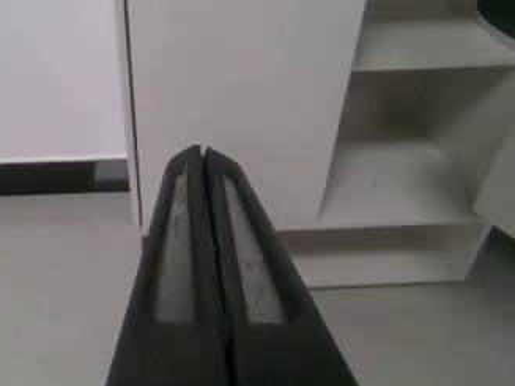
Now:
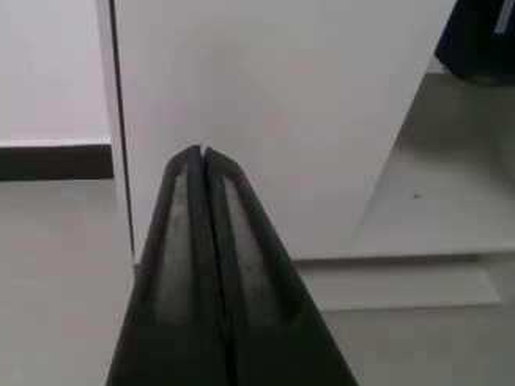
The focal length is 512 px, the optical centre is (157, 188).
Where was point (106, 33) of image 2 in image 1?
[126, 33]
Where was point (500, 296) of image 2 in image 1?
[456, 273]
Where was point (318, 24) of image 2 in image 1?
[273, 26]
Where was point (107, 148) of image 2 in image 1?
[124, 162]
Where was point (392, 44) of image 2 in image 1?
[327, 40]
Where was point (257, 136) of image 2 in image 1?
[236, 115]
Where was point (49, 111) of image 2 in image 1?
[71, 128]
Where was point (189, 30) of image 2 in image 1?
[183, 31]
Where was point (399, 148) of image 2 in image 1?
[359, 149]
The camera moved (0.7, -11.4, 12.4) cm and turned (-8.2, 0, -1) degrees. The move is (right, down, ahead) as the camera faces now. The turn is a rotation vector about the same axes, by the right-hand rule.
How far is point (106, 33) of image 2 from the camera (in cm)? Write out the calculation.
Same point in image 1: (126, 33)
Lens distortion: small
Without the rotation = (126, 33) rotated by (8.2, 0, 1) degrees = (128, -52)
Shift in y = -52 - 33 = -85 px
Pixels from centre = -52 - 188 = -240 px
Depth = (focal length * move down - pixels from centre * move ahead) / shift = (512 * (-11.4) - (-240) * 12.4) / (-85) = (-5836.8 - (-2976)) / (-85) = -2860.8 / (-85) = 33.7 cm
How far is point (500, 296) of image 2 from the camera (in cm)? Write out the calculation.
Same point in image 1: (456, 273)
Lens distortion: too large to triangulate
Depth by eye ~ 65.1 cm
